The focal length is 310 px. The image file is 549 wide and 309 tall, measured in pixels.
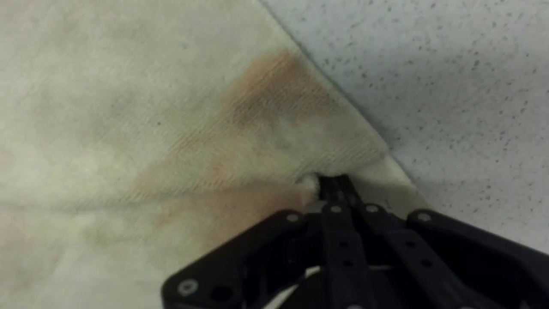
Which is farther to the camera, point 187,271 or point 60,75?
point 60,75

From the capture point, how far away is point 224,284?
8.8 centimetres

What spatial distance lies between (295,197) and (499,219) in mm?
142

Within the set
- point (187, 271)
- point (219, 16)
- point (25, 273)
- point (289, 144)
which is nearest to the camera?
point (187, 271)

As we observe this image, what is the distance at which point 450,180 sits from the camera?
184 millimetres

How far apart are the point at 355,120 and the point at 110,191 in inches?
4.98

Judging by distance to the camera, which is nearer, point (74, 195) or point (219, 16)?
point (219, 16)

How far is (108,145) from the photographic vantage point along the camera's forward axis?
14.9cm

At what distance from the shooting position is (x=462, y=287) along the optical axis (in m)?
0.077

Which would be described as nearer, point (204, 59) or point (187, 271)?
point (187, 271)

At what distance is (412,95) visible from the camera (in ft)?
0.513

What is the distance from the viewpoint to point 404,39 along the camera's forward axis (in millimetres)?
144

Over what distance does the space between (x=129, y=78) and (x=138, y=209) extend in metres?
0.068

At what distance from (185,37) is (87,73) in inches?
1.77

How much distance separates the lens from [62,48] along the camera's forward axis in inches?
5.12

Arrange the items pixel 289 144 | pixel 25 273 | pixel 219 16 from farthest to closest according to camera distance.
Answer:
pixel 25 273 > pixel 289 144 > pixel 219 16

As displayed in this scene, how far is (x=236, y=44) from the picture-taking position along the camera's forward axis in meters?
0.136

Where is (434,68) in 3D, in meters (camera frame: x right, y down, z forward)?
(0.076, -0.041, 0.151)

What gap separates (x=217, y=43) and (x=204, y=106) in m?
0.028

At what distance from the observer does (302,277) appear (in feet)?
0.402

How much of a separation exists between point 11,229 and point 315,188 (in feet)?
0.541

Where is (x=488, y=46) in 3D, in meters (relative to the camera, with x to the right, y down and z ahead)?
(0.101, -0.051, 0.149)

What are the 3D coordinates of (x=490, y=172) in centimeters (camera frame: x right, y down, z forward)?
(12.6, 1.0, 18.4)
